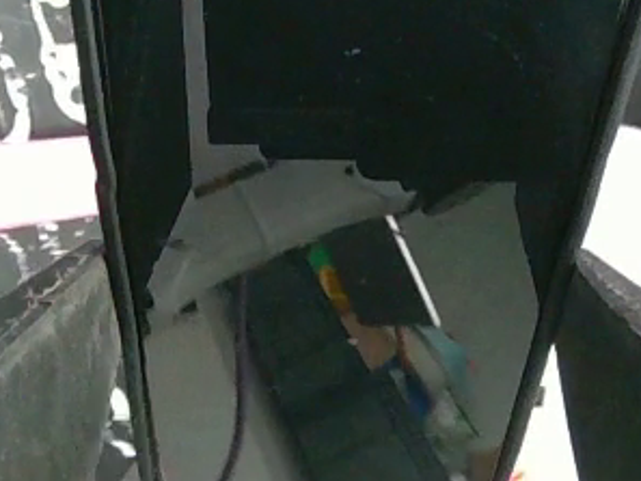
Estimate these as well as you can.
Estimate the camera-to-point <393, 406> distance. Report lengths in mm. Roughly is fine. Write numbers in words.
one hundred fifty-one millimetres
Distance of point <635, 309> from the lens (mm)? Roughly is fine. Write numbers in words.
one hundred ten millimetres
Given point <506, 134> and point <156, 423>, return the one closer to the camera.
point <506, 134>
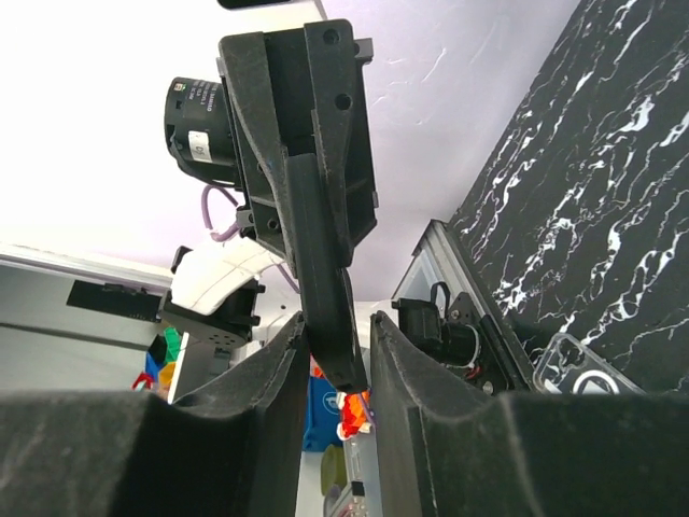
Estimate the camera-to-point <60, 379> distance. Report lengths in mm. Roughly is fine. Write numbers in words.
two thousand eight hundred two millimetres
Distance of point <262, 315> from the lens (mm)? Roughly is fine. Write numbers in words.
five hundred fifty millimetres
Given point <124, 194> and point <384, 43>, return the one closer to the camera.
point <384, 43>
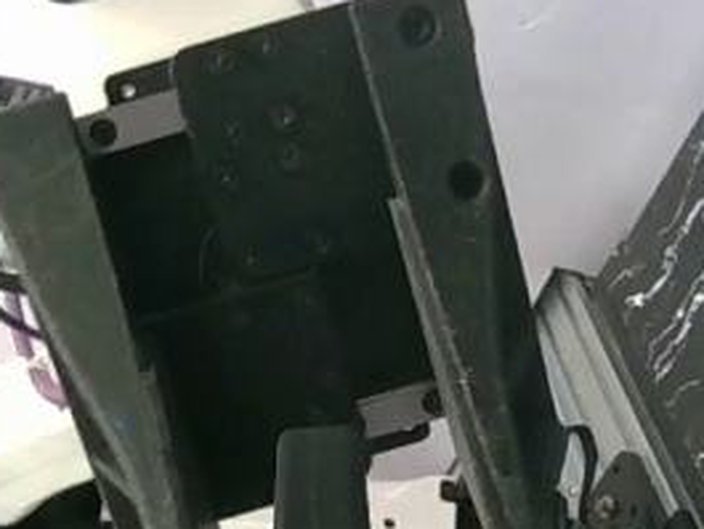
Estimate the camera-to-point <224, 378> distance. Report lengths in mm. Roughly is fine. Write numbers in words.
two hundred twenty-five millimetres
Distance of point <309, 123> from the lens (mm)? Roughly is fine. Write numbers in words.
two hundred twenty-one millimetres
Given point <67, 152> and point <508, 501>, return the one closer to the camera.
point <508, 501>
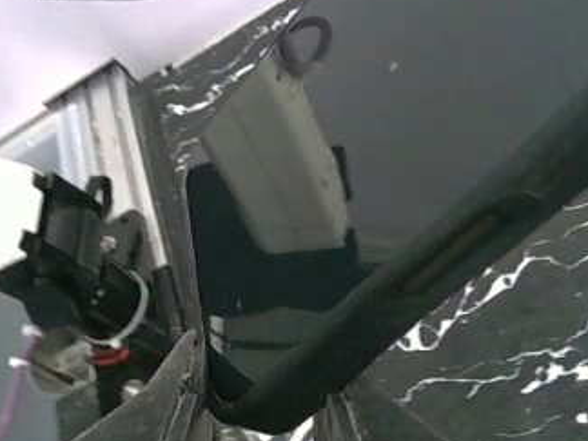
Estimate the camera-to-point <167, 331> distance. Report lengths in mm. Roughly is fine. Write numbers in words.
five hundred fifty-eight millimetres
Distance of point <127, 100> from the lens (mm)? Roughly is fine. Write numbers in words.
seven hundred thirty-two millimetres
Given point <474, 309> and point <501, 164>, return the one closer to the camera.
point <501, 164>
